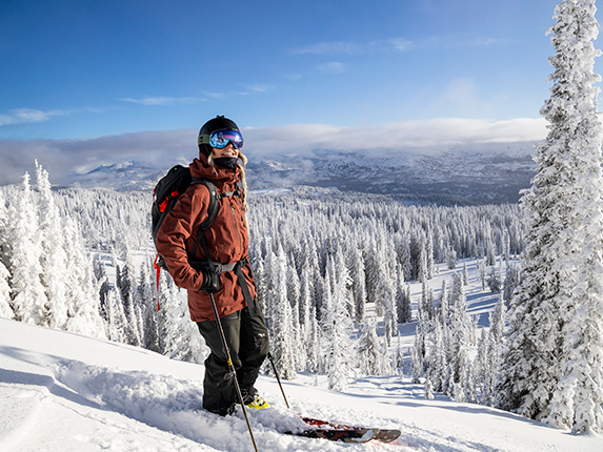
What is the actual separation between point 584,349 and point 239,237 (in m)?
12.6

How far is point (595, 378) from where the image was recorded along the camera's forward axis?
11266 mm

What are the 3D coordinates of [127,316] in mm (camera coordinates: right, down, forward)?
(-31391, 16435, 61381)

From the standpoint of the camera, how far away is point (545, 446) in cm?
640

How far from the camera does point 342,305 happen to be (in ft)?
97.9

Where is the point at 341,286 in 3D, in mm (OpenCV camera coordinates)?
(3155, 4840, 27642)

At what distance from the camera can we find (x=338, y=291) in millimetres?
28513

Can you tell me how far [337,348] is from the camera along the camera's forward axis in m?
31.4

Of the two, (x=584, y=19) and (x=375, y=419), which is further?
(x=584, y=19)

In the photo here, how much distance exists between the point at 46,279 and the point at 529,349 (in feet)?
75.6

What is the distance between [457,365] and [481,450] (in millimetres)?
49498

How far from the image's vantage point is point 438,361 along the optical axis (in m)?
49.7

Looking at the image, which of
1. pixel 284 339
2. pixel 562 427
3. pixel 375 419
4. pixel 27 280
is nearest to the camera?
pixel 375 419

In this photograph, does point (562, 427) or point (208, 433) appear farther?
point (562, 427)

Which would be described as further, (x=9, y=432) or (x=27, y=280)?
(x=27, y=280)

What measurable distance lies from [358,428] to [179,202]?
3726mm

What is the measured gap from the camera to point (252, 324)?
462 cm

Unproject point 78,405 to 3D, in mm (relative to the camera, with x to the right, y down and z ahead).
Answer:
(-2521, 2025, 3823)

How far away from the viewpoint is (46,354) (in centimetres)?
533

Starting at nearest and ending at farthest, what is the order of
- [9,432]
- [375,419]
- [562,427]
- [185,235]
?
[9,432] → [185,235] → [375,419] → [562,427]

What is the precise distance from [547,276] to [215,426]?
12.4m

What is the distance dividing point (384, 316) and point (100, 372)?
78.8 m

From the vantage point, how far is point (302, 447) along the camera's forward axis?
12.9 feet
